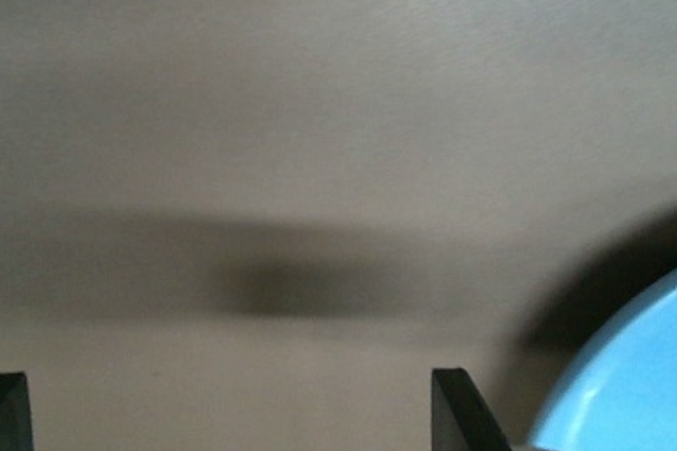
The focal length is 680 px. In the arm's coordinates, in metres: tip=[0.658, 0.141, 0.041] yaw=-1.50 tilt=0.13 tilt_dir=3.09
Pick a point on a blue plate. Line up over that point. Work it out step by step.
Blue plate: at (670, 413)
Going straight down, the gripper lands at: (242, 292)
Error right in the image: about 0.134 m
Error up in the image: about -0.042 m
Image right, in the arm's axes = (cos(yaw), sin(yaw)) = (cos(-1.50), sin(-1.50)) = (0.071, -0.997)
Image up, in the arm's axes = (-sin(yaw), cos(yaw)) = (0.997, 0.071)
Move = error right * image right + error up * image up = 0.134 * (0.071, -0.997) + (-0.042) * (0.997, 0.071) = (-0.032, -0.137) m
New position = tip + move = (0.658, 0.141) + (-0.032, -0.137) = (0.626, 0.004) m
Distance to move = sqrt((-0.032)^2 + (-0.137)^2) = 0.141 m
Already lined up (within 0.02 m)? 0.141 >= 0.02, so no
